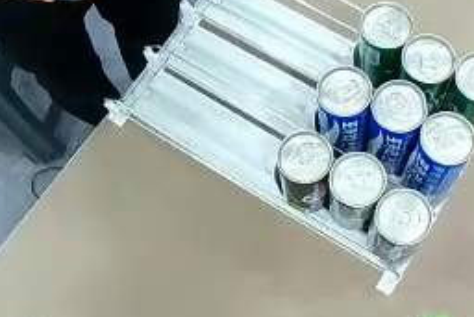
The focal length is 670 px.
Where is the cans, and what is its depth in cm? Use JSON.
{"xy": [391, 151], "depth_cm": 61.3}
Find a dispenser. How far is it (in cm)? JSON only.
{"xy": [221, 71], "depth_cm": 78.0}
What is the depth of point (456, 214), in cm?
68.8
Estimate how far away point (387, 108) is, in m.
0.59
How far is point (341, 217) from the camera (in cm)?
65.1
